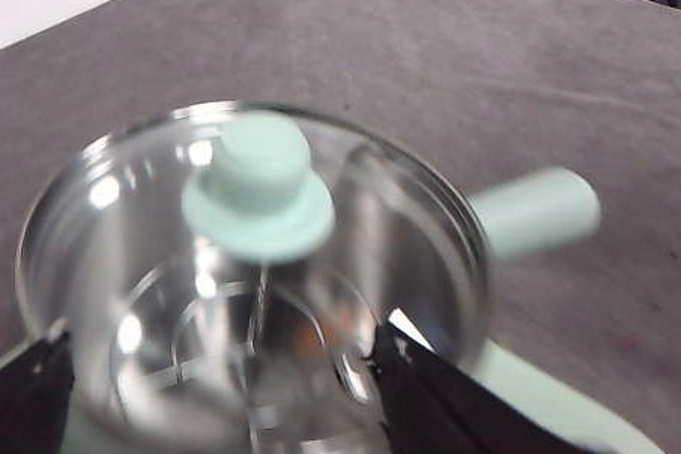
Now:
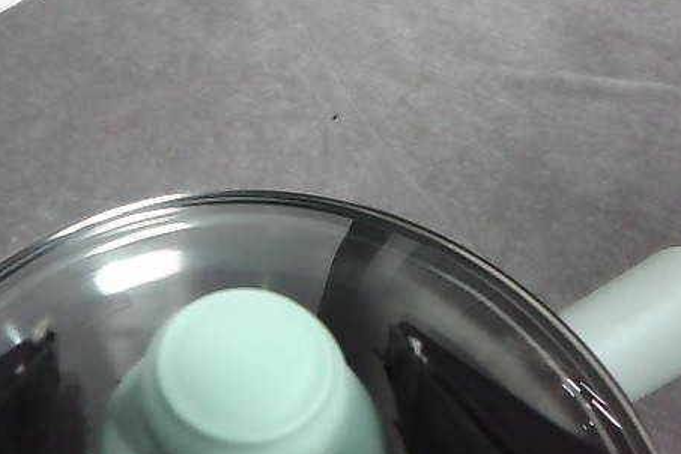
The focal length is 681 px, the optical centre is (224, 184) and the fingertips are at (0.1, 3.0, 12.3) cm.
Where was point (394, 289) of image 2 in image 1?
[374, 181]
